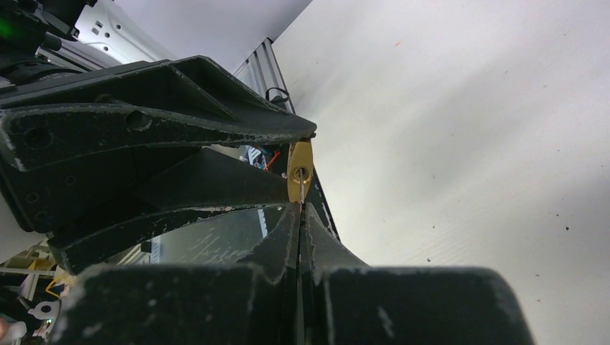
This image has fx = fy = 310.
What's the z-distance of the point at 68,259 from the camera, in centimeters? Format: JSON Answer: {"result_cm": 13.6}
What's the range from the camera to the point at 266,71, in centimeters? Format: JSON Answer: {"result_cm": 68.3}
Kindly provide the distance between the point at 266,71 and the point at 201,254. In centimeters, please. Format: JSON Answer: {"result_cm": 40.8}
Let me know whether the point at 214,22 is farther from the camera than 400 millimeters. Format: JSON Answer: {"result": true}
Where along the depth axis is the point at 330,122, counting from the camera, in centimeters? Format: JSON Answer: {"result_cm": 50.2}
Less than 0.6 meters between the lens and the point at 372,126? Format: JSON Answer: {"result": true}
